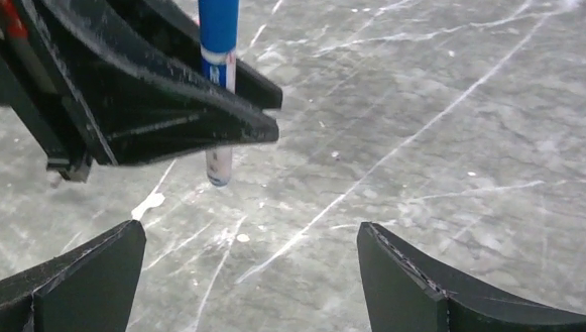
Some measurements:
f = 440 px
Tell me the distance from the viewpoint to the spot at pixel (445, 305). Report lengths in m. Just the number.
0.079

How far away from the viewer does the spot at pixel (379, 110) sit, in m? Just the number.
0.352

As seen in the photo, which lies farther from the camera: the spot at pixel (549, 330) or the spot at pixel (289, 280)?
spot at pixel (289, 280)

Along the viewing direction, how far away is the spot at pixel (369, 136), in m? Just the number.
0.343

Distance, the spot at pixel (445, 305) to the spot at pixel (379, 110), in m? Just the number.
0.285

